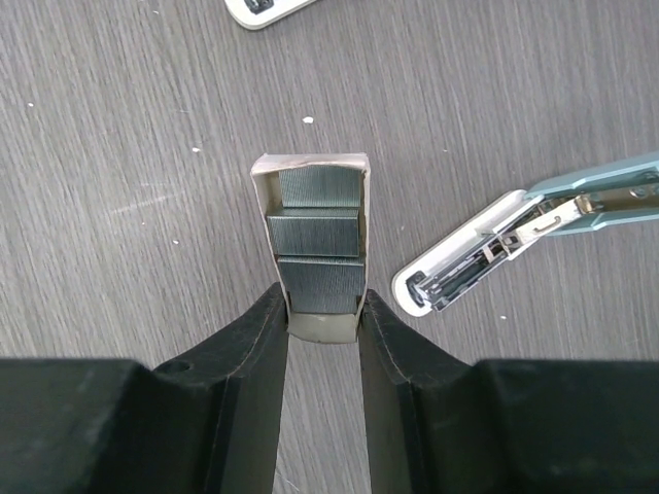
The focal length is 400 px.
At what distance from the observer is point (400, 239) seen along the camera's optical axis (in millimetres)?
239

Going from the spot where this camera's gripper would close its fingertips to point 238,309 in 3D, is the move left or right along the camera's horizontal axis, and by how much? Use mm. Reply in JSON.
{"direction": "left", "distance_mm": 48}

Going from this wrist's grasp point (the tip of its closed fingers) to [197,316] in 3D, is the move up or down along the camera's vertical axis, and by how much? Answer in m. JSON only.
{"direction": "down", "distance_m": 0.020}

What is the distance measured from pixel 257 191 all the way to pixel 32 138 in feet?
0.525

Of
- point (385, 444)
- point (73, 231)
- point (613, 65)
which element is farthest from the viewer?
point (613, 65)

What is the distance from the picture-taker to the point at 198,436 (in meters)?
0.052

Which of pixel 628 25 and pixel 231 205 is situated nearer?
pixel 231 205

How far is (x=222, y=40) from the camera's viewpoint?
0.209m

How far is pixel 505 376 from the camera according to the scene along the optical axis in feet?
0.109

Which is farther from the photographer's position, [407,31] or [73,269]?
[407,31]

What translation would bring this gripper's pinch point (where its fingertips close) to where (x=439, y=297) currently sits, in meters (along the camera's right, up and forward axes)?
(0.061, -0.010, 0.069)

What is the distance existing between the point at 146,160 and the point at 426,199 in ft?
0.513

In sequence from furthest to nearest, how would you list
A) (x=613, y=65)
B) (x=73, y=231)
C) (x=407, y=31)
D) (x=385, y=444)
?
1. (x=613, y=65)
2. (x=407, y=31)
3. (x=73, y=231)
4. (x=385, y=444)

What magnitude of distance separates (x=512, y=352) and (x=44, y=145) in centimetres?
29.2

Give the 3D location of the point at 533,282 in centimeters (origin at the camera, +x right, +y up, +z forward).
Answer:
(13.2, -2.3, 26.2)

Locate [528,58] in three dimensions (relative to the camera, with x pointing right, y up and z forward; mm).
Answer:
(123, 117, 249)

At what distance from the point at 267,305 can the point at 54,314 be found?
146 mm

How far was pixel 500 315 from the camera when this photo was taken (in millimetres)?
258

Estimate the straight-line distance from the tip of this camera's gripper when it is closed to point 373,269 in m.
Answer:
0.092

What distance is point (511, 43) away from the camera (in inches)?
9.65

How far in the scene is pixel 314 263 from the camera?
112 millimetres

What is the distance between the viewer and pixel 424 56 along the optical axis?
0.233 metres

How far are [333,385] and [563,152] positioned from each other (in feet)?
0.682

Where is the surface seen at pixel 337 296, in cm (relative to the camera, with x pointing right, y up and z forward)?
(0.2, -1.5, 12.1)

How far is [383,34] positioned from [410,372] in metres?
0.212

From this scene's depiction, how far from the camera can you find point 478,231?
23.5cm
